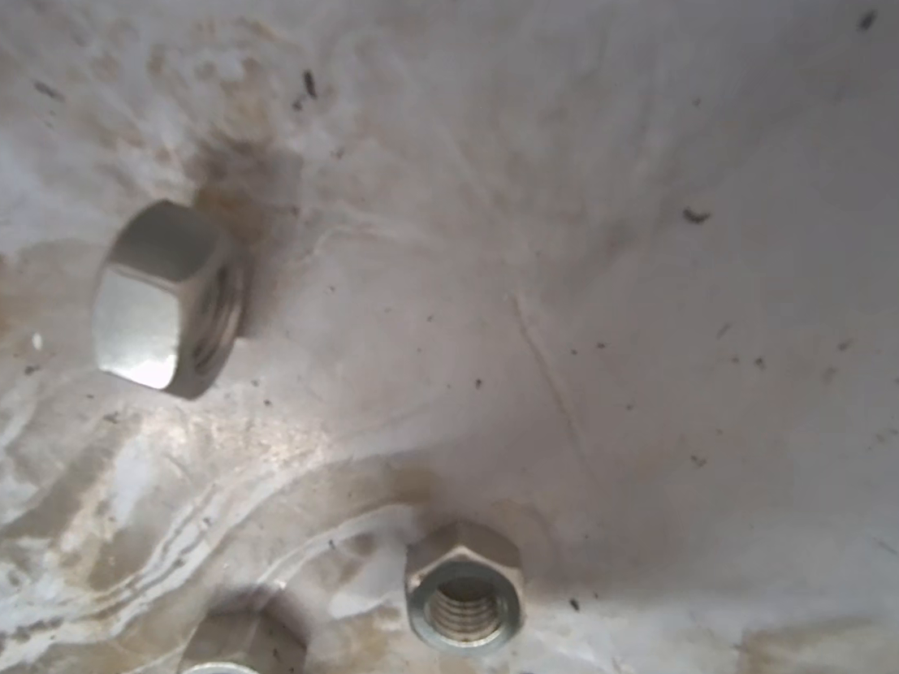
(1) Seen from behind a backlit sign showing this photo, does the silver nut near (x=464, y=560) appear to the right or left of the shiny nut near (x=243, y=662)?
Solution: left
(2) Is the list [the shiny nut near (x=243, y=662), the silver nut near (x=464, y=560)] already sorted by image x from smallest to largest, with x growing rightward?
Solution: yes
